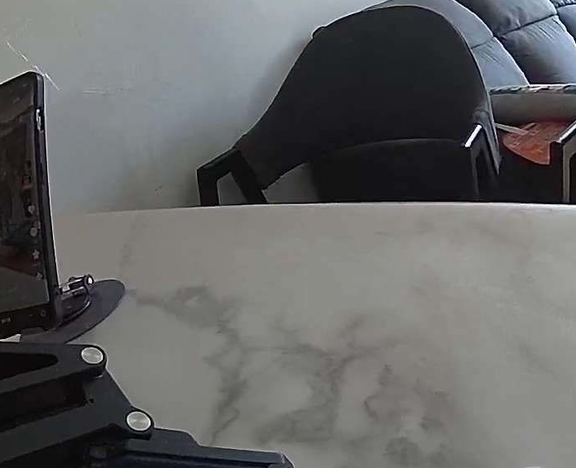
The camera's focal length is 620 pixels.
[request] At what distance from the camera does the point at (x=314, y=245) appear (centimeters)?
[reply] 40.3cm.
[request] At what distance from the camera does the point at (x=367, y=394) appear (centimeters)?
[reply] 24.8cm.
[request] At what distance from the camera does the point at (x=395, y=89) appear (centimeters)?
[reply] 111.0cm.
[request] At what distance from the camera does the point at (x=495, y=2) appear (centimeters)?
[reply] 179.8cm.
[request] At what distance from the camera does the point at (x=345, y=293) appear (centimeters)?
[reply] 33.1cm.
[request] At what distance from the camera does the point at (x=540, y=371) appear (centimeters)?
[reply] 22.4cm.
